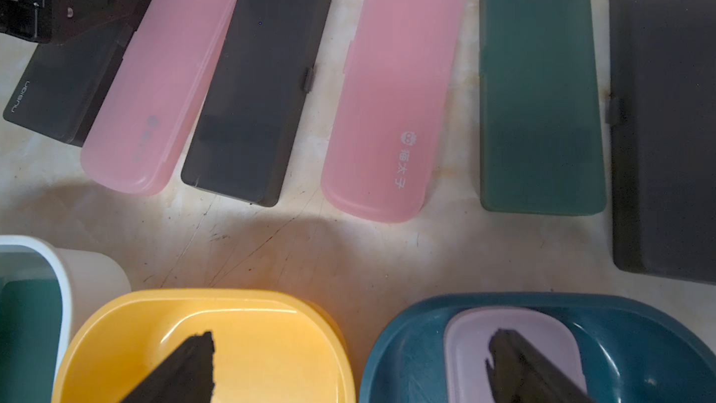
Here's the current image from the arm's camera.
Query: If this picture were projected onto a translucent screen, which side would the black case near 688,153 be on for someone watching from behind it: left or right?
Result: left
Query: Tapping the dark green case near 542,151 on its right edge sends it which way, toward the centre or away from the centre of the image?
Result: toward the centre
